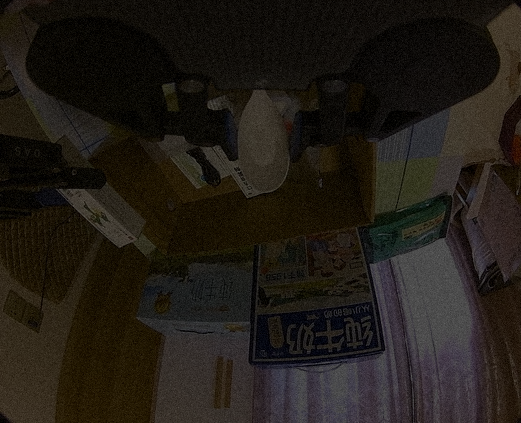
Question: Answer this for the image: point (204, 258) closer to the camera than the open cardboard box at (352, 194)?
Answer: No.

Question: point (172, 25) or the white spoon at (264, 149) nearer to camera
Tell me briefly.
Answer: It looks like point (172, 25) is nearer.

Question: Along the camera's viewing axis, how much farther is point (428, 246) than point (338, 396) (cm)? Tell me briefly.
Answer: Around 32.0cm, I think.

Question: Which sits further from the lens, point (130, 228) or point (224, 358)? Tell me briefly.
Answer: Probably point (224, 358).

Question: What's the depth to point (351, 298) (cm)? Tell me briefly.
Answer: Maybe 38.3cm.

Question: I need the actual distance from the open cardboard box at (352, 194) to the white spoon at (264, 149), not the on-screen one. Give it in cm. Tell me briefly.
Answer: Around 23.6cm, point to point.

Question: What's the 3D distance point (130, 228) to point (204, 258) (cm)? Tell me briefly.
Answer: Straight line: 32.8cm.

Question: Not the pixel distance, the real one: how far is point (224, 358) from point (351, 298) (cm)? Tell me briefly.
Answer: Around 69.7cm, point to point.

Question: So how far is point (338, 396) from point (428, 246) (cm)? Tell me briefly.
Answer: Just about 103.8cm.

